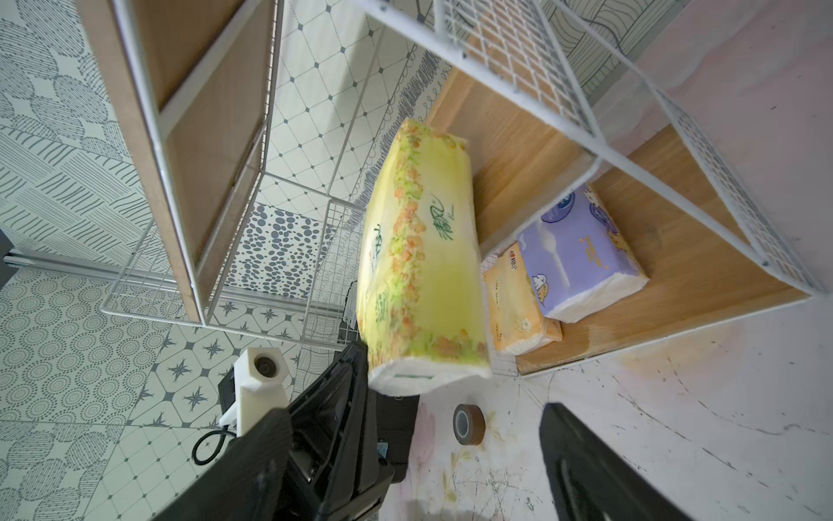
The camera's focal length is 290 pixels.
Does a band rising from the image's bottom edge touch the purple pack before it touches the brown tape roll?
no
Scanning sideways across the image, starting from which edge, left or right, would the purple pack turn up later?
left
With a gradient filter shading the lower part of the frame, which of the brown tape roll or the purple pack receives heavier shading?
the brown tape roll
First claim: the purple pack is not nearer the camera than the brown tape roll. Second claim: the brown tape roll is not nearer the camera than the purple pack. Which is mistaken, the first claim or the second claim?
the first claim
